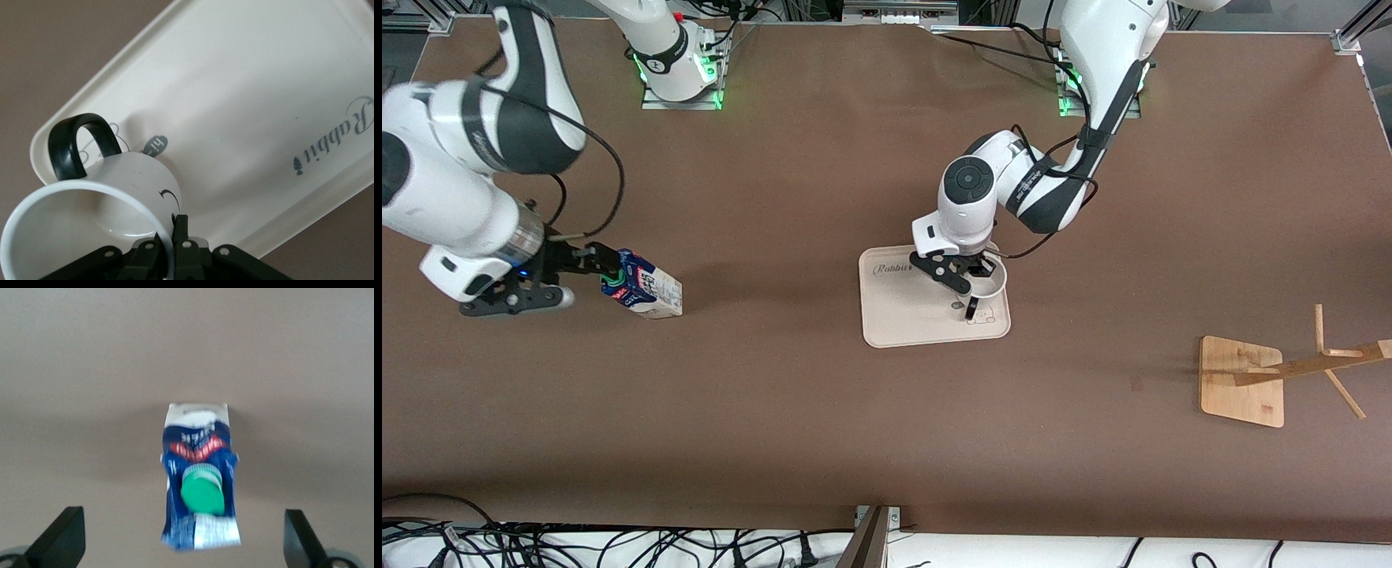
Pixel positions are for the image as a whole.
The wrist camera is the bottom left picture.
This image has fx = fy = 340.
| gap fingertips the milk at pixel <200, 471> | 91 mm |
